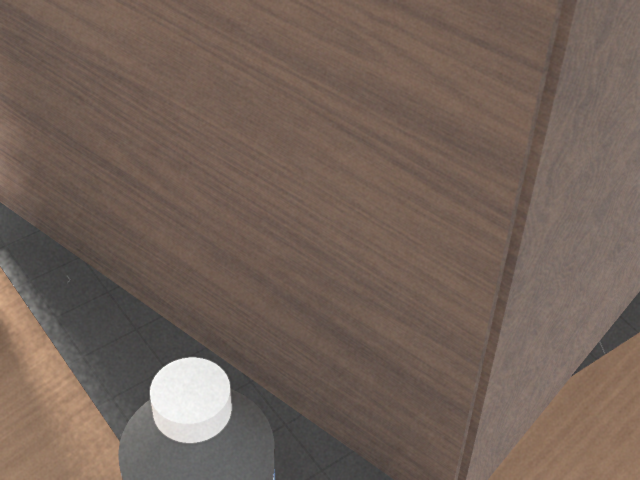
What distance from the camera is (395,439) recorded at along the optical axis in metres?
0.516

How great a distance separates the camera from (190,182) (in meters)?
0.502

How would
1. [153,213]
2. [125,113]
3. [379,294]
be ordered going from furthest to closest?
1. [153,213]
2. [125,113]
3. [379,294]

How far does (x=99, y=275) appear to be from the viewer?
2.051 ft

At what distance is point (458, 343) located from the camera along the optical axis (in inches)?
17.24

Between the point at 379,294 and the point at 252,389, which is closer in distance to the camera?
the point at 379,294

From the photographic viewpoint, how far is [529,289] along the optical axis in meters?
0.425

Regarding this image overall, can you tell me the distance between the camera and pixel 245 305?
1.758 ft

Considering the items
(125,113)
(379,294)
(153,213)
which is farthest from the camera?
(153,213)

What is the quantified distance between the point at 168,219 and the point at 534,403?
20.1 centimetres

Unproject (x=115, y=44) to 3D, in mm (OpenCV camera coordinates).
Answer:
(-88, -84, 475)

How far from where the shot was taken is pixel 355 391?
51.4 cm

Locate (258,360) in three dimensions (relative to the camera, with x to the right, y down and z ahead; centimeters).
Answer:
(-3.1, 6.1, 56.1)

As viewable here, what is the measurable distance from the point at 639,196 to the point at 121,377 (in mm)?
277

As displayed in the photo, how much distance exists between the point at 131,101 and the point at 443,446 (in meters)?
0.208

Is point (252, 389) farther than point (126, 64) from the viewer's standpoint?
Yes

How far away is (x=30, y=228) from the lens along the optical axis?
2.127ft

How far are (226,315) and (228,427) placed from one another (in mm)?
137

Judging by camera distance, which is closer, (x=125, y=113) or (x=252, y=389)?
(x=125, y=113)

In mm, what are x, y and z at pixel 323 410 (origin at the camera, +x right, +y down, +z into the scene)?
(2, 85, 546)

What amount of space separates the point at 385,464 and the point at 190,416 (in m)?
0.160

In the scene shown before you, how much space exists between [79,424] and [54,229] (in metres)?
0.128

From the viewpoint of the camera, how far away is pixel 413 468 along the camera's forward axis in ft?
1.710
